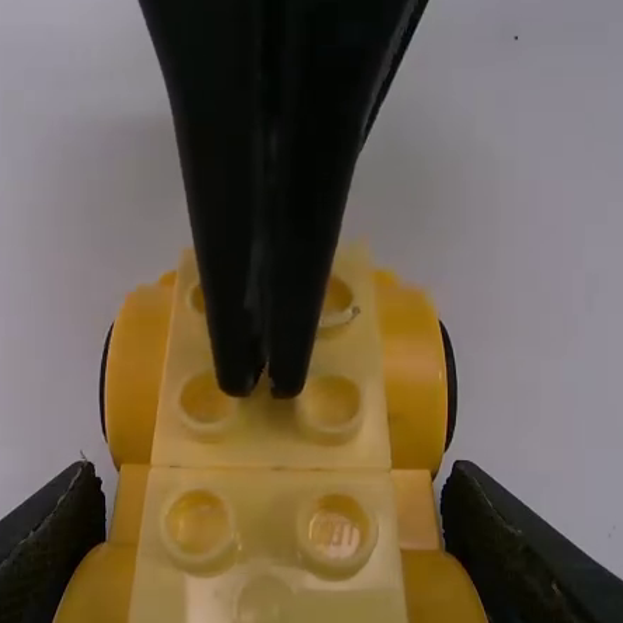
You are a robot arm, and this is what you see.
Operator: What's the straight-line gap from fingertip to the studded strip located at (270, 446)? Use a full sentence.
Robot: The gap between the jaw tips and the studded strip located at (270, 446) is about 1.3 inches.
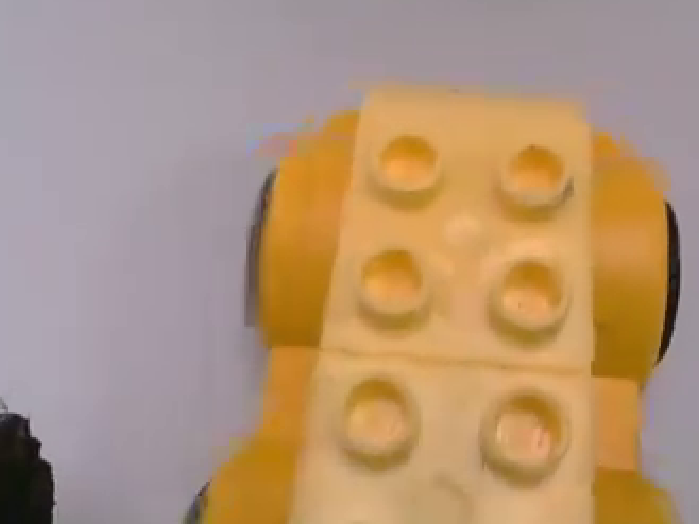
Operator: What's the straight-line gap from fingertip to the yellow taxi located at (459, 287)? Use a full sentence.
Robot: The gap between the jaw tips and the yellow taxi located at (459, 287) is about 0.8 inches.
